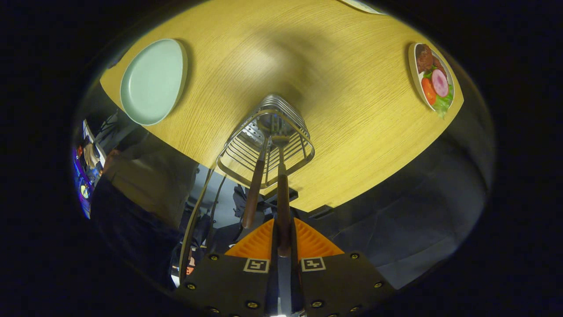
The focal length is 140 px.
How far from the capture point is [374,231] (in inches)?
19.80

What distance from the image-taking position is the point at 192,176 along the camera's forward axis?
466 millimetres

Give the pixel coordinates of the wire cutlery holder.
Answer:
[266,141]

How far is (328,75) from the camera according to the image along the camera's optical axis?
0.168 meters

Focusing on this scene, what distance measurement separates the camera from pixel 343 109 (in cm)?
21.0

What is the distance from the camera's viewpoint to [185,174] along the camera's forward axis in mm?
423

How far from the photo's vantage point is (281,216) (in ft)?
0.433

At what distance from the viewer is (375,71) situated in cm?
14.9

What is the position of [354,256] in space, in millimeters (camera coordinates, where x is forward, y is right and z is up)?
(65, 43, -66)

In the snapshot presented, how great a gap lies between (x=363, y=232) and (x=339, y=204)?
31.1 cm

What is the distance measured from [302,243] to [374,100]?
0.257 meters

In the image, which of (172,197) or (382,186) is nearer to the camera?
(172,197)

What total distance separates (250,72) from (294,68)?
0.208 ft

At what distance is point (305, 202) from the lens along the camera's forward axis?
419 mm

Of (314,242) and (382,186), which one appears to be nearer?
(314,242)

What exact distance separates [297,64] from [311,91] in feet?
0.180

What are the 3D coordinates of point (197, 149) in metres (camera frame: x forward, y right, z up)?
(0.268, -0.187, 0.035)

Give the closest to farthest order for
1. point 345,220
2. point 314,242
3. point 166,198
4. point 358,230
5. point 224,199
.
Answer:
point 314,242, point 166,198, point 358,230, point 345,220, point 224,199

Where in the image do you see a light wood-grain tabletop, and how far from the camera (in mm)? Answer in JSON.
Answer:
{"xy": [334, 88], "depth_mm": 183}

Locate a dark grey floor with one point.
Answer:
(422,211)

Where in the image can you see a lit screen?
[82,180]
